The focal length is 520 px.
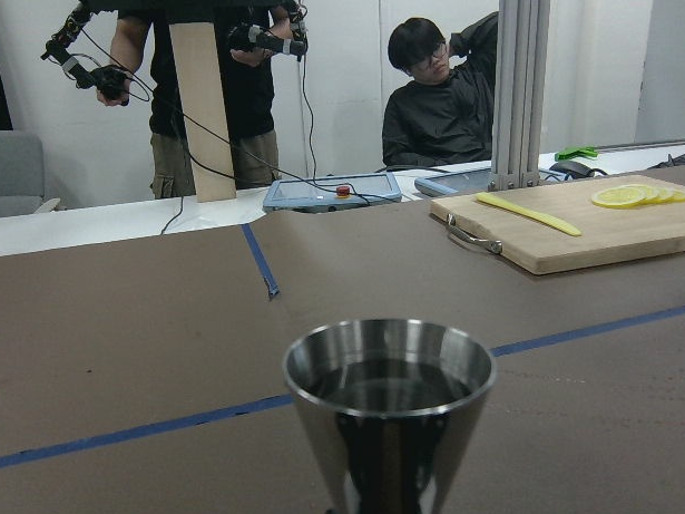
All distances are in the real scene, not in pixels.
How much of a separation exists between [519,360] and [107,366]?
0.942 ft

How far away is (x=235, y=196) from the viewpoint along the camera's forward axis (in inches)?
50.10

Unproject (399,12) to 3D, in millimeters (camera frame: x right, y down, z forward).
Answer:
(277, -1191, 2535)

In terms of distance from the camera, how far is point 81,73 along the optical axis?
49.98 inches

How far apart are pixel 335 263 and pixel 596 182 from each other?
0.425 meters

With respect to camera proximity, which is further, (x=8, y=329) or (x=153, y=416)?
(x=8, y=329)

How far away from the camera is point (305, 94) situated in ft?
8.311

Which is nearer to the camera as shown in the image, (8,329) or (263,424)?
(263,424)

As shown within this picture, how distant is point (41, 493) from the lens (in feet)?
0.846

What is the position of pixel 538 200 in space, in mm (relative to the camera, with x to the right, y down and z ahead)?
(246, -71, 650)

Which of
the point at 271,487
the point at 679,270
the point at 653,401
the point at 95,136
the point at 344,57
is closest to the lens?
the point at 271,487

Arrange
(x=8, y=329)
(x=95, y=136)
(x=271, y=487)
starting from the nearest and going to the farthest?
(x=271, y=487), (x=8, y=329), (x=95, y=136)

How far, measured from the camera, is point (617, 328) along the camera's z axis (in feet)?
1.234

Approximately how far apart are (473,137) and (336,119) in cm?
90.5

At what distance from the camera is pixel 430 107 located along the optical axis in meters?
1.973

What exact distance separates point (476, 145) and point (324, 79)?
969 millimetres

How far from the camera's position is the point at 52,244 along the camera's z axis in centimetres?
100.1

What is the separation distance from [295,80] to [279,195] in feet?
5.008

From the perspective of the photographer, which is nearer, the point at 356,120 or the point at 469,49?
the point at 469,49

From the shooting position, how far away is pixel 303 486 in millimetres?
251

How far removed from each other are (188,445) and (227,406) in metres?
0.037

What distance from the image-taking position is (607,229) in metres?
0.530

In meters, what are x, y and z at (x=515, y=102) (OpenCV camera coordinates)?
(0.237, -0.213, 0.713)
